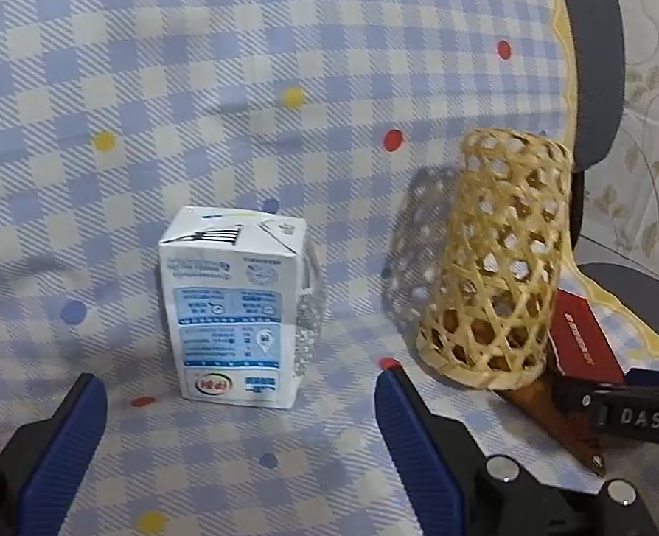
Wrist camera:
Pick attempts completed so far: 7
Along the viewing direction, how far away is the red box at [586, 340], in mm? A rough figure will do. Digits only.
292
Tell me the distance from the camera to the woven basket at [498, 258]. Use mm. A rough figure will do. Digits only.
233
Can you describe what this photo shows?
A white and blue carton stands between the two fingers of a gripper, with a tall woven basket with an open weave to its right. A dark red item and a brown object lie partly behind the basket, and everything sits on a checkered cloth with colored dots.
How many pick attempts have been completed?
7 pick attempts
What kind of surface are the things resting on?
They are on a blue and white checkered cloth with red, yellow and blue dots.
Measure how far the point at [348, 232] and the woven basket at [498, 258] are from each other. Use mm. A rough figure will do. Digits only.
109
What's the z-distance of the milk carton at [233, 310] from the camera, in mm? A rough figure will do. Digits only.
223
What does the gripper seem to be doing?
It seems to be reaching toward the carton with its fingers open, perhaps to pick it up.
